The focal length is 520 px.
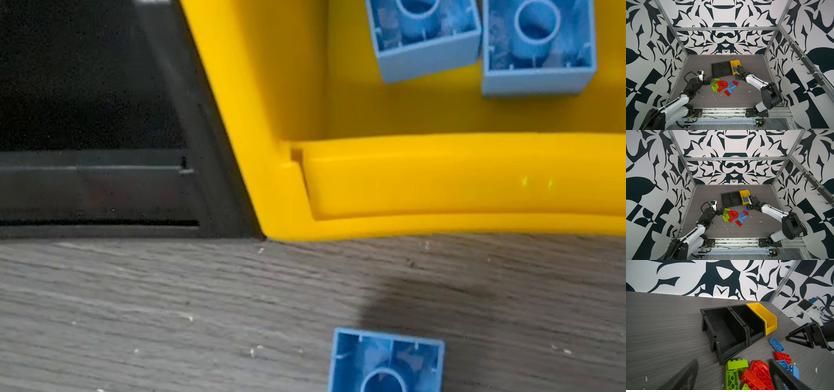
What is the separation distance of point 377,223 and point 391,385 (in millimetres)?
45

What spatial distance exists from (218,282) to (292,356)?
3.5cm

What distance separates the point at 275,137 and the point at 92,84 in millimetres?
101

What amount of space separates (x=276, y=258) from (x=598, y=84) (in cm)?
12.0

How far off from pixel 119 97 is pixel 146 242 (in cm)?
4.8

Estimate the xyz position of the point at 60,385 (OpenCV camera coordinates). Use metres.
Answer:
(-0.083, 0.062, 0.196)

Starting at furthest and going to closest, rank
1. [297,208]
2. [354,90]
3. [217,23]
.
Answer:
[354,90], [297,208], [217,23]

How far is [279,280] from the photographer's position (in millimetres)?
181

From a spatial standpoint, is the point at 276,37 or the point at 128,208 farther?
the point at 128,208

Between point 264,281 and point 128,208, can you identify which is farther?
point 264,281

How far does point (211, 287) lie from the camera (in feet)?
0.613

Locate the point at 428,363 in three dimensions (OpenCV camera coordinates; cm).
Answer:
(3.3, 4.5, 14.4)

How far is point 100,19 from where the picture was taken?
0.208m

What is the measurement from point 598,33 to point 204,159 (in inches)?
5.06

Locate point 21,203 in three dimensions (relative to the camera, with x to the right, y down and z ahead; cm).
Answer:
(-7.7, 0.3, 16.4)

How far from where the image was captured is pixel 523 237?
0.161 m

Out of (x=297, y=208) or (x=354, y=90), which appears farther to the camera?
(x=354, y=90)

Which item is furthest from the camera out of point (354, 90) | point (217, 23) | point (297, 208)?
point (354, 90)

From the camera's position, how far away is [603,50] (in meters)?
0.161

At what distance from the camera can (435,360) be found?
142mm

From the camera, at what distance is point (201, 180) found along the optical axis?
0.144m

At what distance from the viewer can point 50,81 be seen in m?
0.210

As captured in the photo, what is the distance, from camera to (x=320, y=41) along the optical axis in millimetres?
175
